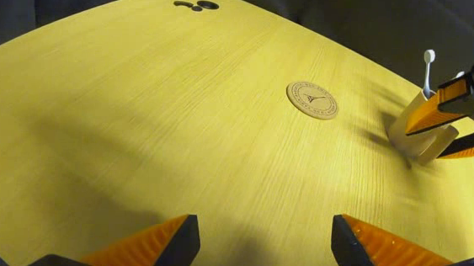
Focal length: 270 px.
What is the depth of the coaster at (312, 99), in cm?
44.7
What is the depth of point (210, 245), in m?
0.19
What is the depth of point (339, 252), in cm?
12.6
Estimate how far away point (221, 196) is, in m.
0.24
